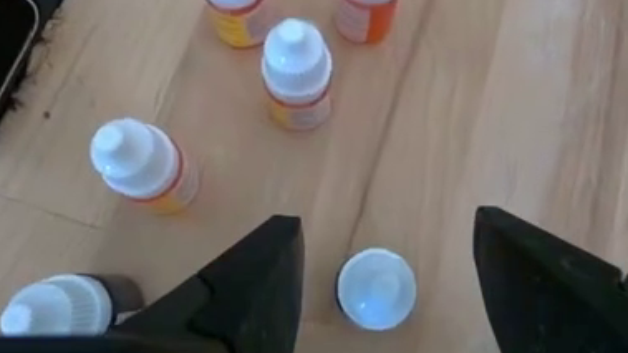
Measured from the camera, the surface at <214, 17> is 6 inches away.
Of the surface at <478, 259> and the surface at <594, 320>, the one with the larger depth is the surface at <478, 259>.
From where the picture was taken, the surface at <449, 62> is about 7 inches away.
